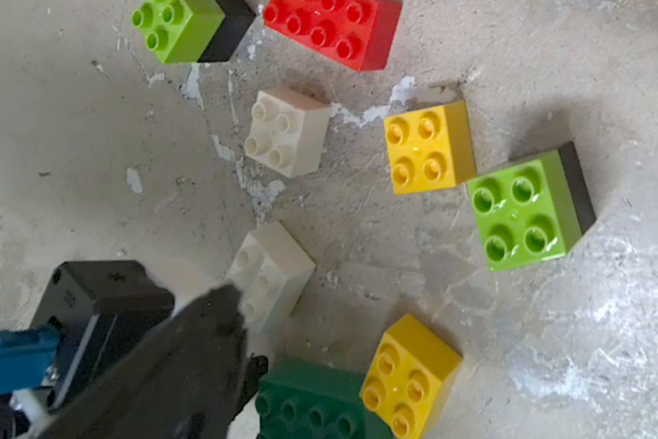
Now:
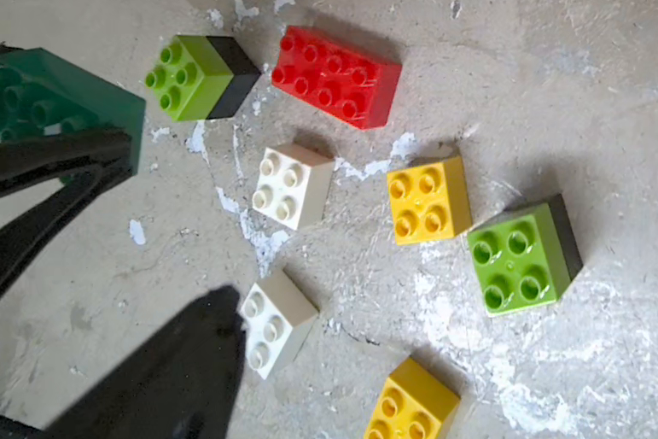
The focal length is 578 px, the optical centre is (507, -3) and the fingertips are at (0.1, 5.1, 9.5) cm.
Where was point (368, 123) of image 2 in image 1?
[365, 66]
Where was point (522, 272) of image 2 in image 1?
[527, 222]
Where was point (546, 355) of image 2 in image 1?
[555, 314]
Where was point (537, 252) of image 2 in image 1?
[543, 201]
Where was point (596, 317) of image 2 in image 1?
[610, 274]
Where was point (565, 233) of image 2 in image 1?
[576, 183]
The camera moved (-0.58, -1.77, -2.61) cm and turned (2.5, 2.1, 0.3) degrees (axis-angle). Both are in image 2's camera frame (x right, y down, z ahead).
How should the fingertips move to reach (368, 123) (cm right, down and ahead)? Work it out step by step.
Same point in image 1: (365, 66)
Lens distortion: small, but non-square pixels can throw off triangulation
Depth ~ 28.7 cm
Right of the camera ~ -6.9 cm
Down from the camera ~ 5.8 cm
Offset = (right, down, depth) - fingertips = (-6.9, 5.8, 28.7) - (0.1, 5.1, 9.5) = (-7.0, 0.7, 19.2) cm
Between the fingers? no
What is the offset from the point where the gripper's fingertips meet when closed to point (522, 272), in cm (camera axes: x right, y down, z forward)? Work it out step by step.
Same point in image 1: (527, 222)
Lens distortion: small, but non-square pixels can throw off triangulation
Depth ~ 22.7 cm
Right of the camera ~ 0.6 cm
Down from the camera ~ 10.1 cm
Offset = (right, down, depth) - fingertips = (0.6, 10.1, 22.7) - (0.1, 5.1, 9.5) = (0.5, 5.0, 13.2) cm
Between the fingers? no
